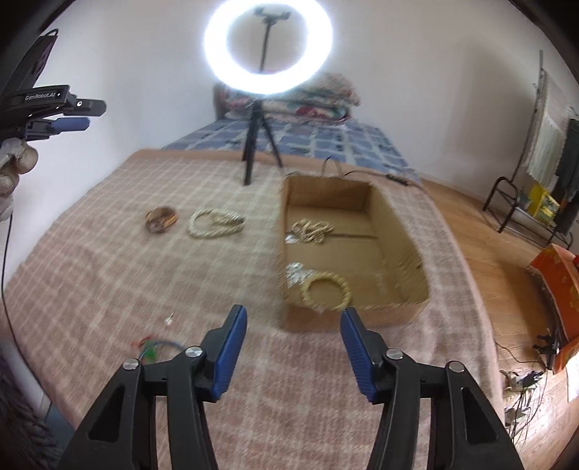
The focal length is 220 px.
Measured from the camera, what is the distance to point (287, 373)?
0.20 meters

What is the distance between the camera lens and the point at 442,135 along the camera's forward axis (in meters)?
1.28

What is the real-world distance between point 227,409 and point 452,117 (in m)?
2.03

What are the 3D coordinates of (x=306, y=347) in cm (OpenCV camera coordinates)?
(1.6, 10.5, 22.5)

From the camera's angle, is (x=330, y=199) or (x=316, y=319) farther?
(x=330, y=199)

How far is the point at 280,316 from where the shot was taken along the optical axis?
25.1 centimetres

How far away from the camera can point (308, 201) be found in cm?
40.4

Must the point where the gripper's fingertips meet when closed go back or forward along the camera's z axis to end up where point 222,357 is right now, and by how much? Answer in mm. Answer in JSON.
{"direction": "back", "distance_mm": 59}

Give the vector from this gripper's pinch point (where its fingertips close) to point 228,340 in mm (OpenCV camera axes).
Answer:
(-26, -2, -49)

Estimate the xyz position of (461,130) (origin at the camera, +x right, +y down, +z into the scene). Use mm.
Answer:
(1362, -967, 1188)

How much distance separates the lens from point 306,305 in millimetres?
192

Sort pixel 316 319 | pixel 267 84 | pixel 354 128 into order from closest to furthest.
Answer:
pixel 316 319 → pixel 267 84 → pixel 354 128

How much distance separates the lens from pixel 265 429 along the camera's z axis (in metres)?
0.16

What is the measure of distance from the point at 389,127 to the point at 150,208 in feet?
5.48

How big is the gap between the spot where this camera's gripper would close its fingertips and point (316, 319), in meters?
0.09

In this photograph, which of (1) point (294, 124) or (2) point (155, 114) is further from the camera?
(1) point (294, 124)

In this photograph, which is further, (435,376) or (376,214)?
(376,214)

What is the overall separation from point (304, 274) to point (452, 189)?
197.2 cm

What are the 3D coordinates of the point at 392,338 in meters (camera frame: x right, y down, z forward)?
(0.123, 0.105, 0.235)

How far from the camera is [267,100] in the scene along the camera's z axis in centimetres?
100.1

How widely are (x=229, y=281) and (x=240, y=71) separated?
0.43 m

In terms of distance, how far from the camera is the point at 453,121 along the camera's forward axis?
1.17 m

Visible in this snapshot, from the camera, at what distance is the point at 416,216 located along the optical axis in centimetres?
43.9

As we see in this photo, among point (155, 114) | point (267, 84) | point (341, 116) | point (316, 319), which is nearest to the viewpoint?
point (316, 319)

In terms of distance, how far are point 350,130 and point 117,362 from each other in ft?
4.44

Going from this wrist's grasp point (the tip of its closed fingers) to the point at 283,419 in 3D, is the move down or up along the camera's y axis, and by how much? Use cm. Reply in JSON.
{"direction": "down", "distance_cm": 12.4}

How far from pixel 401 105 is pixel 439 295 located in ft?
5.24
